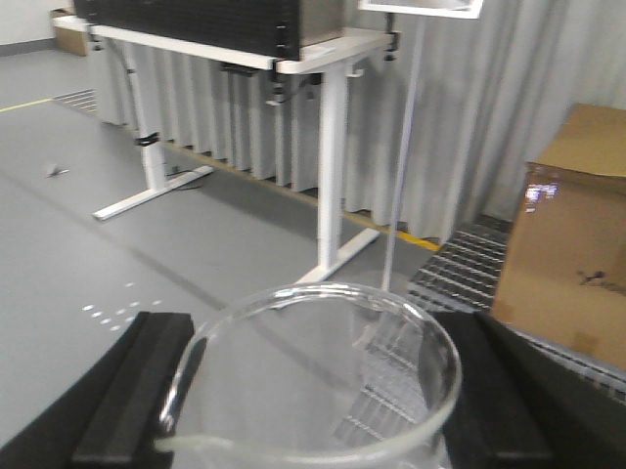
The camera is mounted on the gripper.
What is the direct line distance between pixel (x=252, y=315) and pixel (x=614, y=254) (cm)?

Approx. 121.4 cm.

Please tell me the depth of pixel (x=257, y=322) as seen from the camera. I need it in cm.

Approx. 12.7 cm.

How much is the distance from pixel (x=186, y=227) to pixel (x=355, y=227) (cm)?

Approx. 76.3 cm.

